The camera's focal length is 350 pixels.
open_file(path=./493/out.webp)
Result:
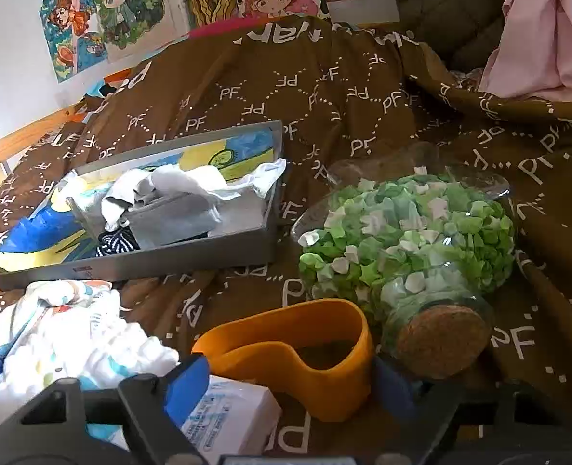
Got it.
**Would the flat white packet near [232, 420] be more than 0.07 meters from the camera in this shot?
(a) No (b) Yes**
(b) Yes

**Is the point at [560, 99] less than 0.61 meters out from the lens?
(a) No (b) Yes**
(b) Yes

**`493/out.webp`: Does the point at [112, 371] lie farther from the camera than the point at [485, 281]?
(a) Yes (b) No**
(b) No

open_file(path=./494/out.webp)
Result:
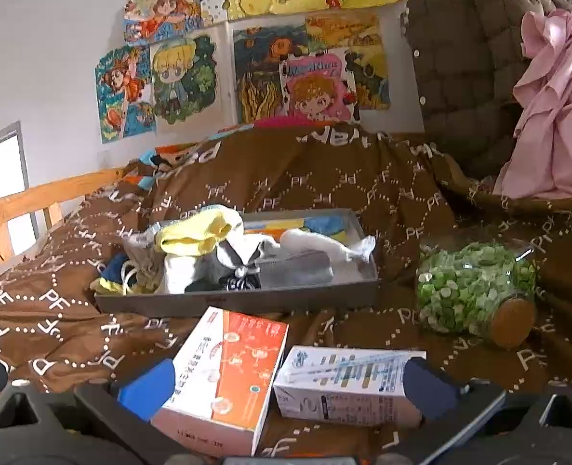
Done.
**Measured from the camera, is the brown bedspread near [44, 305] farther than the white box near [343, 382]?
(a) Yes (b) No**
(a) Yes

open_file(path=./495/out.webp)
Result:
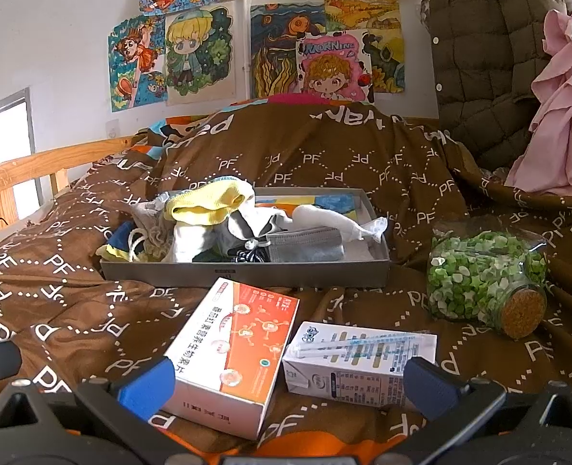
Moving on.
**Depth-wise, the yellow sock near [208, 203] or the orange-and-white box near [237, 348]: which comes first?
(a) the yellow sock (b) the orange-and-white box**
(b) the orange-and-white box

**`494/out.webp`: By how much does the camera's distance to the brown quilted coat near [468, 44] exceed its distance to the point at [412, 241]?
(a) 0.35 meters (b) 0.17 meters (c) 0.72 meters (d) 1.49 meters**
(b) 0.17 meters

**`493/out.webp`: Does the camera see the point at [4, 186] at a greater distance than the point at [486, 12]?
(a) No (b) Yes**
(b) Yes

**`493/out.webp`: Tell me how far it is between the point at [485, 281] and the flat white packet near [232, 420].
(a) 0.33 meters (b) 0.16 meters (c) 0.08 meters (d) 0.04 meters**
(b) 0.16 meters

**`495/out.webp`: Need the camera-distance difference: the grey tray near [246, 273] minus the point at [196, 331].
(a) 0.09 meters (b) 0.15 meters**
(b) 0.15 meters

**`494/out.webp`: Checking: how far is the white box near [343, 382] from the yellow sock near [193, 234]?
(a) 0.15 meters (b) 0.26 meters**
(b) 0.26 meters

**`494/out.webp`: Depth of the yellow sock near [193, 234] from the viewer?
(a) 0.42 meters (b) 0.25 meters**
(a) 0.42 meters

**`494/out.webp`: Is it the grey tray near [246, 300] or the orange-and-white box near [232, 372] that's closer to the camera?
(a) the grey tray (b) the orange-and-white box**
(b) the orange-and-white box

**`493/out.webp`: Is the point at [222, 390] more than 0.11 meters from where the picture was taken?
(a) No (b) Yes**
(b) Yes

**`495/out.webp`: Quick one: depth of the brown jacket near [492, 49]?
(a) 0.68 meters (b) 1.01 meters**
(a) 0.68 meters

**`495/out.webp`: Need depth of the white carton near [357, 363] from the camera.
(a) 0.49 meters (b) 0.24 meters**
(b) 0.24 meters

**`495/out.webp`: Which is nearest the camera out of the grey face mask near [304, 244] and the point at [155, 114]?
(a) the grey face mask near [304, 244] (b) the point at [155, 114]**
(a) the grey face mask near [304, 244]

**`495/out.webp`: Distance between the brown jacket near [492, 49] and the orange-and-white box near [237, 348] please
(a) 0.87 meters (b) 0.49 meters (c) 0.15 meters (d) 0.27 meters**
(a) 0.87 meters

